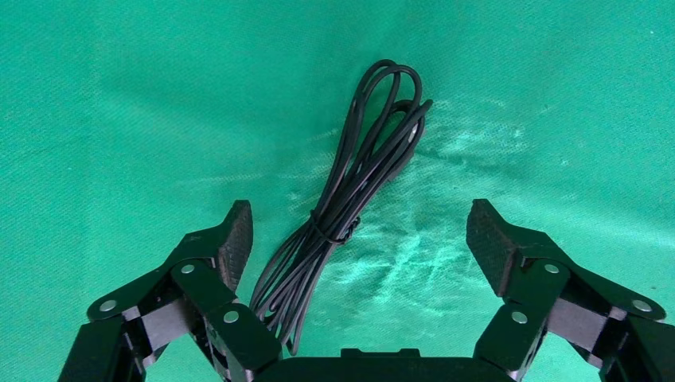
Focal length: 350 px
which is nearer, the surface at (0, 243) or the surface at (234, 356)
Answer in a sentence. The surface at (234, 356) is in front.
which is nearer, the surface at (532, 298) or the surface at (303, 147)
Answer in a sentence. The surface at (532, 298) is in front.
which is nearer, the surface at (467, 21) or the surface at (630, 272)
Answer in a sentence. The surface at (467, 21) is in front.
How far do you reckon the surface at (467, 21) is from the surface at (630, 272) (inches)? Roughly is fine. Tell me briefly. About 6 in, straight-line.
